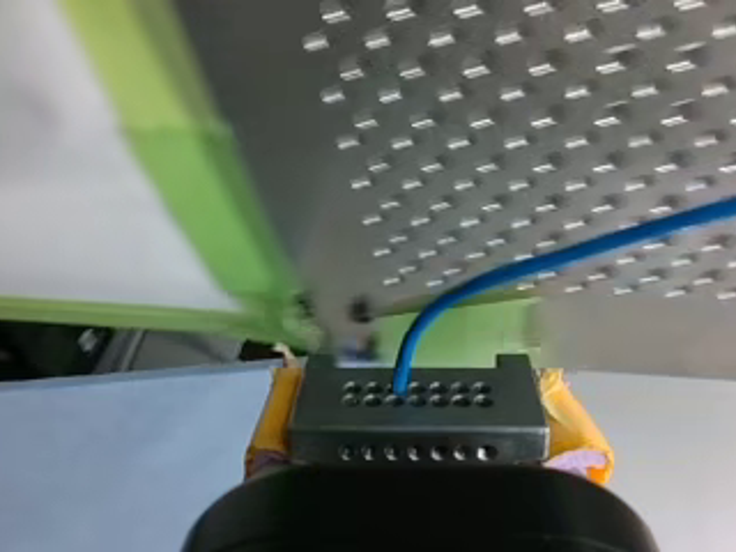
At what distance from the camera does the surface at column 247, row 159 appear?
276 mm or so.
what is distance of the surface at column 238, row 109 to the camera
It's roughly 256 mm from the lens.
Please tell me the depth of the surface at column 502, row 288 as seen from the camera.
Estimated at 306 mm.
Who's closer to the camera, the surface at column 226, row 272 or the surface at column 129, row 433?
It looks like the surface at column 226, row 272 is nearer.
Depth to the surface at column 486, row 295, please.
The surface at column 486, row 295 sits about 311 mm away.
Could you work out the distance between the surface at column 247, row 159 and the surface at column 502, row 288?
122 mm
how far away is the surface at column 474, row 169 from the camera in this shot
Depth: 255 mm.
